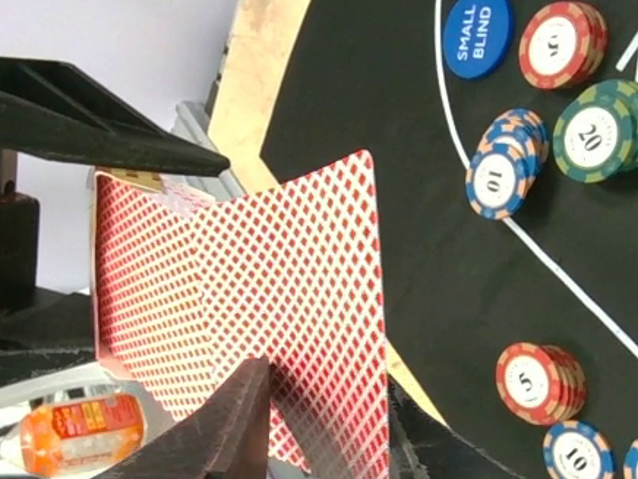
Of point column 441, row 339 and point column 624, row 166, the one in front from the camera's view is point column 624, row 166.
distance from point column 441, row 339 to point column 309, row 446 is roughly 10.9 inches
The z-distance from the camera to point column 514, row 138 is 13.0 inches.
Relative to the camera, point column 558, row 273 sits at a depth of 12.9 inches.
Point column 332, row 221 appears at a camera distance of 4.8 inches.
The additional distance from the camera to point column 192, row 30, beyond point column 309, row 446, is 21.4 inches.
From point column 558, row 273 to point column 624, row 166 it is 2.7 inches.
